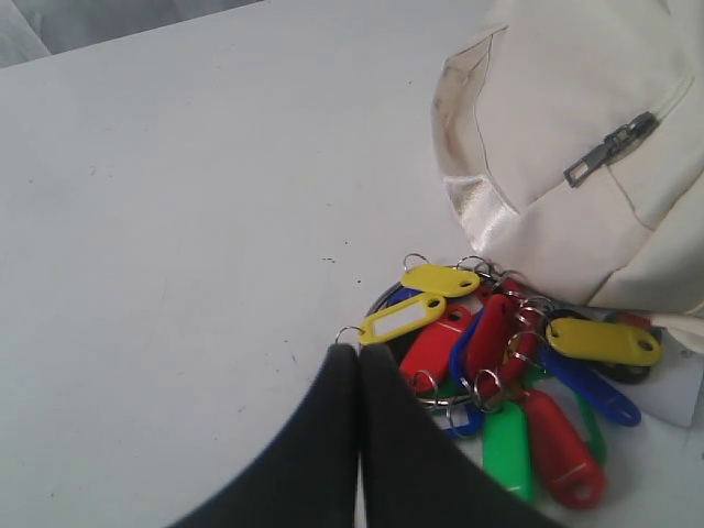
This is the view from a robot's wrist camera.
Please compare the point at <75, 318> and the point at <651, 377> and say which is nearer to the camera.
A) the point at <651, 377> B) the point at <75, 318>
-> A)
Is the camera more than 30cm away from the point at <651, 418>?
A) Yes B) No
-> B)
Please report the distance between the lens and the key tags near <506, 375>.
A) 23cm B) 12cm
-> A)
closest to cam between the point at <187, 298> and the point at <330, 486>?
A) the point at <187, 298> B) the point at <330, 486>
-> B)
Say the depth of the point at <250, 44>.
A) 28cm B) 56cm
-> B)
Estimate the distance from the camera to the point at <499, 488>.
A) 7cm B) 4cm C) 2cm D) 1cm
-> A)
